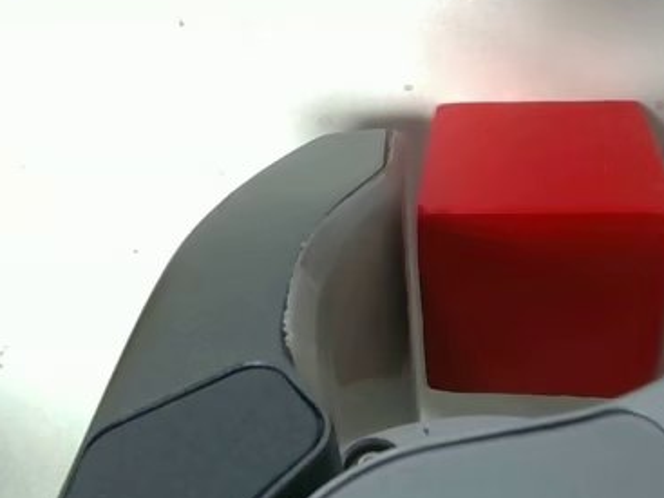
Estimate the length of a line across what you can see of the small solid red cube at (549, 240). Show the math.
True size ≈ 5.2 cm
Edge pixels: (549, 102), (549, 393)
Size in pixels = 393 - 102 = 291 px
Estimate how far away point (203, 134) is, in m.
0.150
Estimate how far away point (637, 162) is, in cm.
11.2
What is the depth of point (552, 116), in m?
0.129
